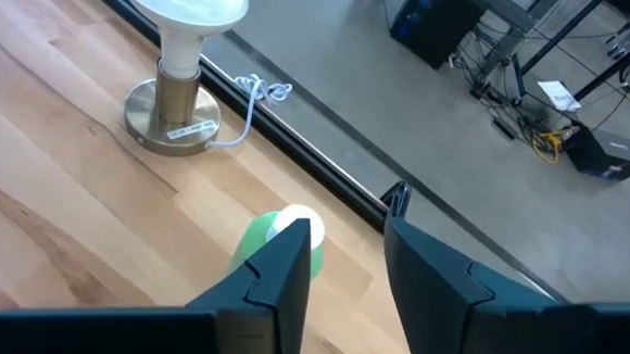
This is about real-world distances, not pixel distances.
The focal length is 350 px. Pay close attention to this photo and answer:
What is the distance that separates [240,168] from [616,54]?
5.252 metres

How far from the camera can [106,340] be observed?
3.5 cm

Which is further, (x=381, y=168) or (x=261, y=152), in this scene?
(x=381, y=168)

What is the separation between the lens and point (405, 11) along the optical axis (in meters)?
2.451

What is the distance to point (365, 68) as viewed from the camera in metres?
2.210

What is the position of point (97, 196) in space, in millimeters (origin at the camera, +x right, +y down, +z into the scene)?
(-195, 17, 319)

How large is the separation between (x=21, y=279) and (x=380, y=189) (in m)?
1.504

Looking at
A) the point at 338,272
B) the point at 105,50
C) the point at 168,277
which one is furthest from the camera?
the point at 105,50

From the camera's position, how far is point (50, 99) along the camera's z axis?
354 millimetres

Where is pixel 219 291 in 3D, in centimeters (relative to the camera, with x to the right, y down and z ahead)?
(-1.7, 2.0, 6.3)

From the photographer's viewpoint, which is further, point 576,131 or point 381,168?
point 576,131

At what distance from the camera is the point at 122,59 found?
0.417m

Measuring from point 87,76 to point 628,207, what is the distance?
10.605 ft

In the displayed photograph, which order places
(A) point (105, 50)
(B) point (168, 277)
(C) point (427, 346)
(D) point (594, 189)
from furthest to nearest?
(D) point (594, 189) > (A) point (105, 50) > (B) point (168, 277) > (C) point (427, 346)

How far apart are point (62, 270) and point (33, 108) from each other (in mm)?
171

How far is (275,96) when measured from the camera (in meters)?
0.492

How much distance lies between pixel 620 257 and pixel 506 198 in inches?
32.83

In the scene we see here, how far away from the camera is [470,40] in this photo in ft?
8.658

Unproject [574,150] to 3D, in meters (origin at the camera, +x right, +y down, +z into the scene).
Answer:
(1.895, -0.194, 2.529)

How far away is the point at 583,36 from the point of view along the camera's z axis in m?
4.011

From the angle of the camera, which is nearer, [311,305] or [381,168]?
[311,305]

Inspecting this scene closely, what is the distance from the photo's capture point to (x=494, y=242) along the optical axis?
174.7 cm

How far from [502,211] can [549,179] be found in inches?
25.46
